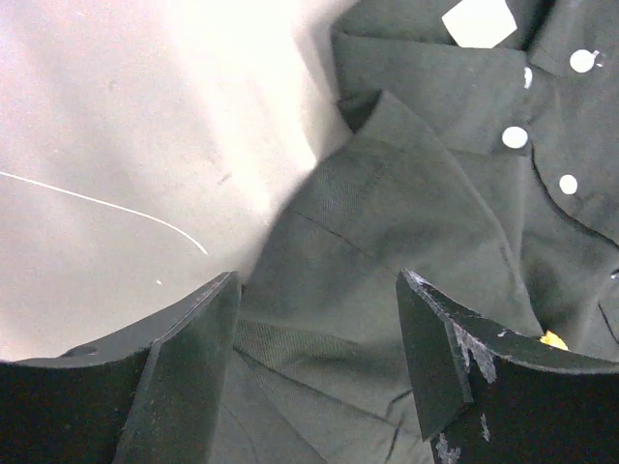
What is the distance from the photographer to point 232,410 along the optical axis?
20.1cm

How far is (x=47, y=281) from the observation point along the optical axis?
17.6cm

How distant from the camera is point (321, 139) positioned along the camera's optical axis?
0.197 m

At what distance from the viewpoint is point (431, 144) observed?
0.689 feet

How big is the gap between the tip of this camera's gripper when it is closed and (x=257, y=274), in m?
0.056

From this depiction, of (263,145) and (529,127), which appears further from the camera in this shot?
(529,127)

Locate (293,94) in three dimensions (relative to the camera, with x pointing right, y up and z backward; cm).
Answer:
(-1.1, 7.0, -19.1)

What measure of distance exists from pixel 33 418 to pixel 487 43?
24.2 centimetres

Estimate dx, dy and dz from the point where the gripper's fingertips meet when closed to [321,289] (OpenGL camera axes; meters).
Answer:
(0.003, -0.012, -0.059)

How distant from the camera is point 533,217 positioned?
0.786 feet

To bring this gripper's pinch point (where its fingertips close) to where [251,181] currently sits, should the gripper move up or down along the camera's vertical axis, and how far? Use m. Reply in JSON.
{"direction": "up", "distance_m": 0.045}

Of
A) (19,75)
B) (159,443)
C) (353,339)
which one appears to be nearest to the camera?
(159,443)

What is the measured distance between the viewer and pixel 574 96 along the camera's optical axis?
230 millimetres

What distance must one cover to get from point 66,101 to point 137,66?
0.035m

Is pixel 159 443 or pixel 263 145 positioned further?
pixel 263 145

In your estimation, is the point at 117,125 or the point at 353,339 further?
the point at 353,339

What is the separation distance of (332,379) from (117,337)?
157 millimetres

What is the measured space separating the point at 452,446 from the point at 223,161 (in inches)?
6.00

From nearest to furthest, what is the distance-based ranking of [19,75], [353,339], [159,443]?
1. [159,443]
2. [19,75]
3. [353,339]

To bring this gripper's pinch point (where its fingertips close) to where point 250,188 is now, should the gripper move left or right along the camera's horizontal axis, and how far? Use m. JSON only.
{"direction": "left", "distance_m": 0.034}

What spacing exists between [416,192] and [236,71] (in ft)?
0.378

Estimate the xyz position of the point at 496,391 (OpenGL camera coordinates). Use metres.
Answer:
(0.032, -0.028, -0.066)

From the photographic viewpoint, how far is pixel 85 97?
0.555ft

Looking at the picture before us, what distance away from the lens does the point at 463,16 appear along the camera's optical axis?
199 millimetres

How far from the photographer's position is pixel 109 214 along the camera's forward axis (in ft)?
0.586

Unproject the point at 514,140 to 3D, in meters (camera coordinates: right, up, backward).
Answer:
(0.119, 0.055, -0.224)

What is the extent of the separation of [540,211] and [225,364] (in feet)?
0.705
